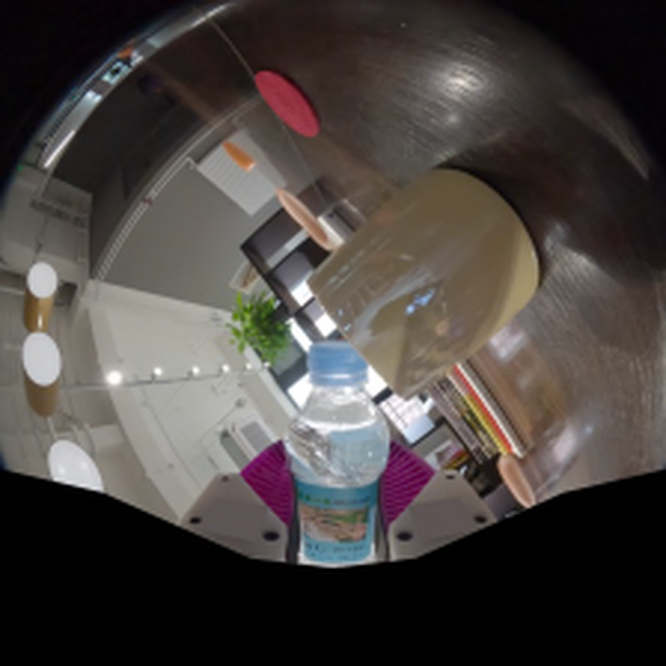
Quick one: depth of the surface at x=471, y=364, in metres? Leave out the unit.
0.408

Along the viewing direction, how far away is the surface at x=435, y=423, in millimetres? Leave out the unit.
1498

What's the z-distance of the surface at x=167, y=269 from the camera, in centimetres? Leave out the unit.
353.8

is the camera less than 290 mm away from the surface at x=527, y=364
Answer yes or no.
yes

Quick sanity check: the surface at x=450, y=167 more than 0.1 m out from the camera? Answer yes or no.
yes

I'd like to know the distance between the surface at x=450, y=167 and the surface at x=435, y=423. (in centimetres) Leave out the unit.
164.3

